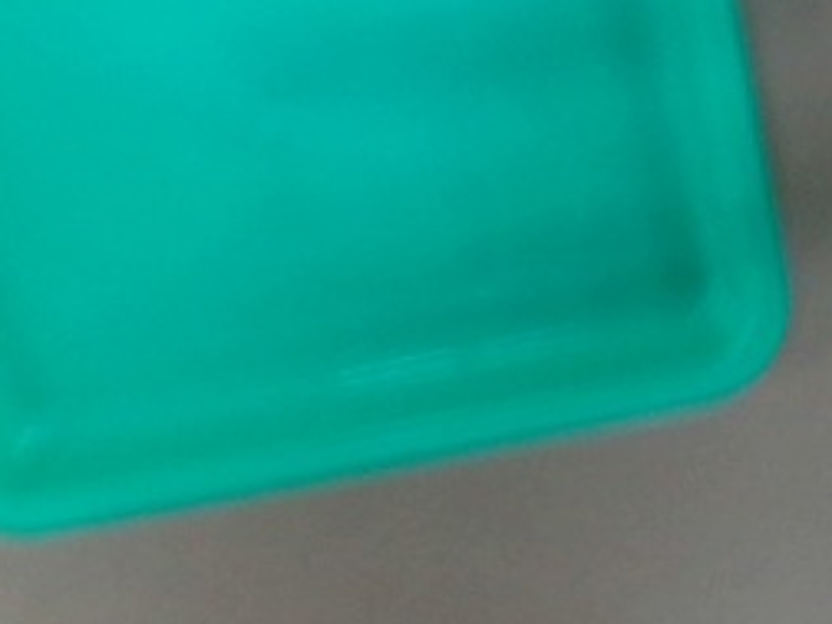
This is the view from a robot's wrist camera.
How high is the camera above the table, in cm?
The camera is at 43.6cm.
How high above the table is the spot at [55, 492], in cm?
Its height is 2.3cm.
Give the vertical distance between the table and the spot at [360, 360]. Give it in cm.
Its height is 0.0cm.
